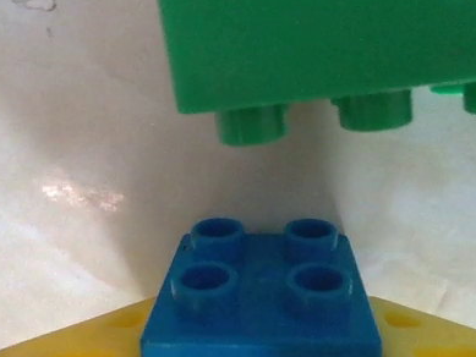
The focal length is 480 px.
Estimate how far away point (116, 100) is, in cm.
8.8
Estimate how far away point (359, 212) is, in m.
0.09
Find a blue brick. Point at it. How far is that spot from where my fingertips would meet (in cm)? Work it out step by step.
Where the fingertips would meet: at (265, 320), depth ≈ 9.3 cm
Blue brick: at (260, 338), depth ≈ 6.5 cm
Ahead = object depth - fingertip depth = 6.5 - 9.3 = -2.8 cm
Right of the fingertips ≈ -0.1 cm
Down from the fingertips ≈ -0.8 cm
Straight-line distance = √(ahead² + right² + down²) = √((-2.8)² + (-0.1)² + (-0.8)²) = 2.9 cm
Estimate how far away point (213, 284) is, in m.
0.07
